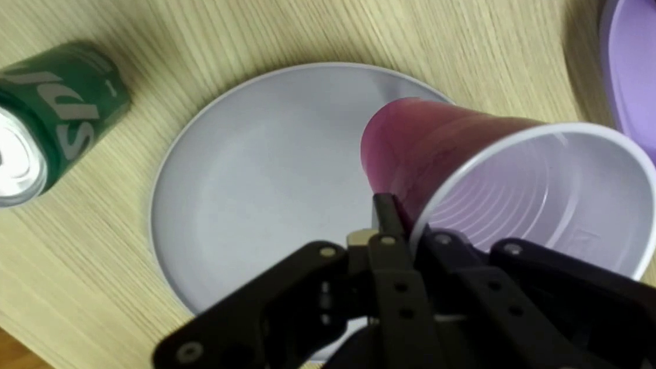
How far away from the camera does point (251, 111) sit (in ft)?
0.953

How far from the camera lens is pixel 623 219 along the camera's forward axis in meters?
0.162

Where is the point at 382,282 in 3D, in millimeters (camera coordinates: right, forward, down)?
(13, 102, 23)

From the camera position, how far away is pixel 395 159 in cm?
17.9

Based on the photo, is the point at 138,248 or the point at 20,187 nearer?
the point at 20,187

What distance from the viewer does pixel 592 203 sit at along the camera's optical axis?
0.172 m

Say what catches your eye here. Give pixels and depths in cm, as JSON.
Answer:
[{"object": "cup", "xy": [434, 145], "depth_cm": 15.6}]

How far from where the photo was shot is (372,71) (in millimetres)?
281

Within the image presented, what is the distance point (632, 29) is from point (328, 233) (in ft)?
0.807

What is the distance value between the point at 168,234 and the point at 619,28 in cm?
34.2

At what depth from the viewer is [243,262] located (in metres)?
0.346

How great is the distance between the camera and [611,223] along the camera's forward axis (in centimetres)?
16.6

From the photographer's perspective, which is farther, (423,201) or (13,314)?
(13,314)

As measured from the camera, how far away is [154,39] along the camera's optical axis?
273mm

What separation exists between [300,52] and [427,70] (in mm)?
86

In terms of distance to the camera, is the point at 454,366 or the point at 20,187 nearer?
the point at 454,366

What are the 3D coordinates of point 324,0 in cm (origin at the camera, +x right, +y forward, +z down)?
(-0.2, 26.7, -11.5)

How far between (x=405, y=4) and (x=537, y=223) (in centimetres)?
15.8
